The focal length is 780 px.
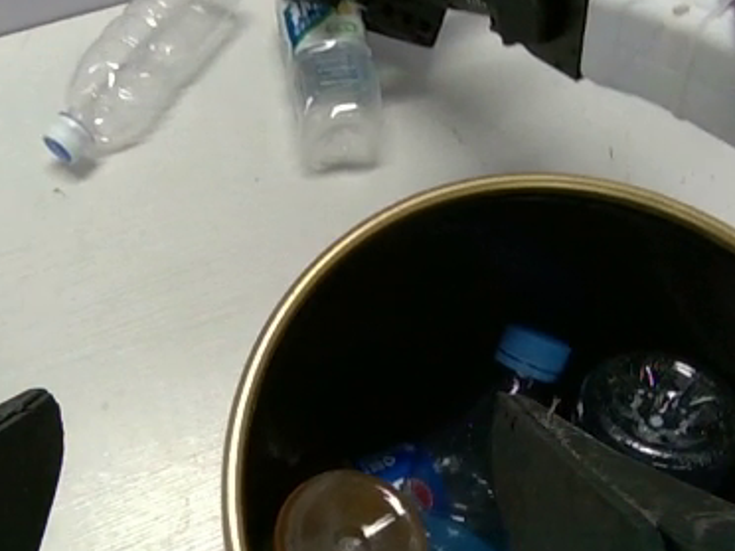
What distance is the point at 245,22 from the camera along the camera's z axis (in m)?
0.678

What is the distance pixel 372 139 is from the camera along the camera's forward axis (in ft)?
2.071

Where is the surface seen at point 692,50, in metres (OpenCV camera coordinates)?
(0.149, -0.103, 0.375)

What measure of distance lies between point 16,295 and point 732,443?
457mm

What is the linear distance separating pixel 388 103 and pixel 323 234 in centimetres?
13.8

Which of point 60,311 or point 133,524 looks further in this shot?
point 60,311

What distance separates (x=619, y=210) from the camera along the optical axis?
294 millimetres

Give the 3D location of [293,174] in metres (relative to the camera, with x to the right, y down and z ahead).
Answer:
(-0.059, -0.078, 0.611)

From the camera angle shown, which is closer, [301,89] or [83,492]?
[83,492]

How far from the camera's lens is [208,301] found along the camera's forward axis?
0.552m

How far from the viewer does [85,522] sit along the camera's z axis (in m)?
0.470

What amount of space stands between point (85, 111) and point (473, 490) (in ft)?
1.398

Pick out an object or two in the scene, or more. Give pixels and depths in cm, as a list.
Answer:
- bin (556, 186): 28.9 cm

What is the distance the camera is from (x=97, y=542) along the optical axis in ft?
1.527

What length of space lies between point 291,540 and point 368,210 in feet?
1.120

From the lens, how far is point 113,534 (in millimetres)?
469

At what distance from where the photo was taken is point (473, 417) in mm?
403

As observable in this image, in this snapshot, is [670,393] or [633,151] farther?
[633,151]
